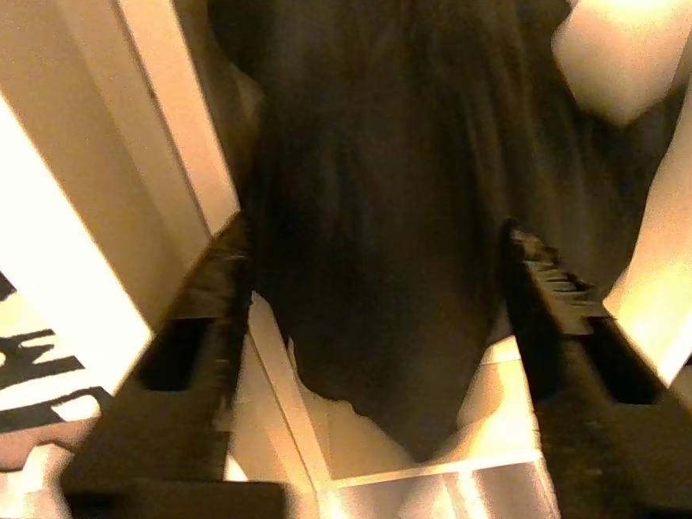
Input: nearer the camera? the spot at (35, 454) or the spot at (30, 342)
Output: The spot at (30, 342).
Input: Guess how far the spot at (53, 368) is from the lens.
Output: 73.3 centimeters.
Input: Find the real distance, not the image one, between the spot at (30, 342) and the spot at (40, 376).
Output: 8.0 centimeters.
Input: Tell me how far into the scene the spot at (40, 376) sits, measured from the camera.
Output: 73.9 centimeters.
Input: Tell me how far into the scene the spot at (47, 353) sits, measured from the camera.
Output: 71.0 centimeters.
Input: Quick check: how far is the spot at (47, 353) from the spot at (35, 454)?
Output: 26.5 centimeters.
